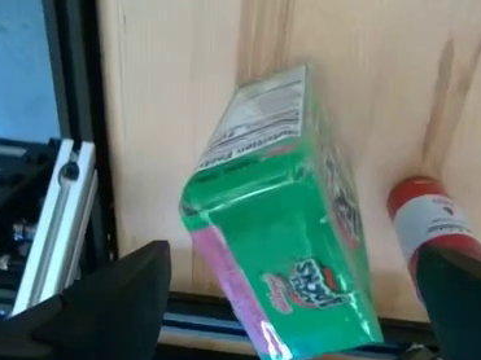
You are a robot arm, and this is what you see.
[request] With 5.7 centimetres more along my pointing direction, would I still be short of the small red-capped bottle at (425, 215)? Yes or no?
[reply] yes
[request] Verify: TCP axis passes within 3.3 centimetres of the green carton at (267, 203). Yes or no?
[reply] yes
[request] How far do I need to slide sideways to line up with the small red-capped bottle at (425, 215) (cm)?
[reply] right by 7.2 centimetres
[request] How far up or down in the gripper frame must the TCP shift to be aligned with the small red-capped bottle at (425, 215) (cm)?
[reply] down by 3.0 centimetres
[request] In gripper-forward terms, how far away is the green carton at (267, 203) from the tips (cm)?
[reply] 1.1 centimetres
